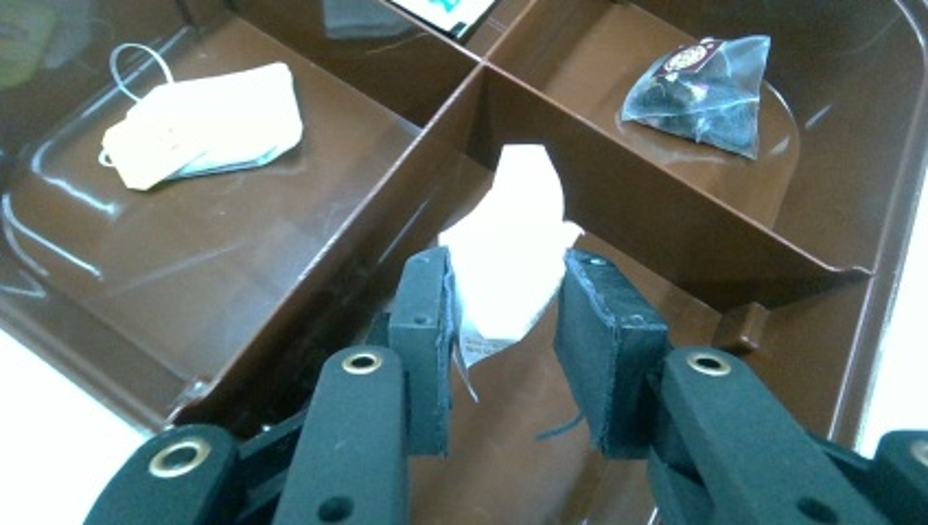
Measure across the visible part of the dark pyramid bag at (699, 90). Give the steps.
Physical size ≈ 4.8 cm
Edges: (636, 84), (760, 97)
Apparent size = √((760 - 636)² + (97 - 84)²) = 125 px
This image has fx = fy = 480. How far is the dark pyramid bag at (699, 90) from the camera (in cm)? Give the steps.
Distance = focal length × physical size / apparent size = 480 × 4.8 / 125 = 18.4 cm
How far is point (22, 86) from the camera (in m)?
0.15
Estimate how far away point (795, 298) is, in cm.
14.8
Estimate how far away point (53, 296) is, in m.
0.15
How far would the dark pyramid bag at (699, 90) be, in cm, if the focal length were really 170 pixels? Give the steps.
Distance = focal length × physical size / apparent size = 170 × 4.8 / 125 = 6.5 cm
